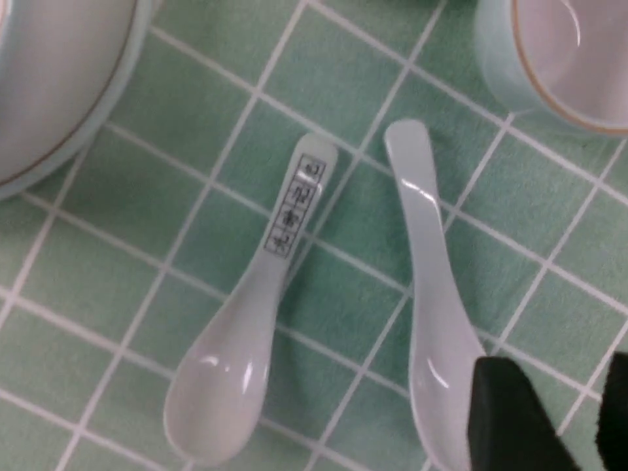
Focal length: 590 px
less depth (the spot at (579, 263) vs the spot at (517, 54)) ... spot at (517, 54)
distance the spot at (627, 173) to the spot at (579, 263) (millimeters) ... 44
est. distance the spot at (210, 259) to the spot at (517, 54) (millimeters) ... 145
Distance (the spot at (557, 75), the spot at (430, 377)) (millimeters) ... 136
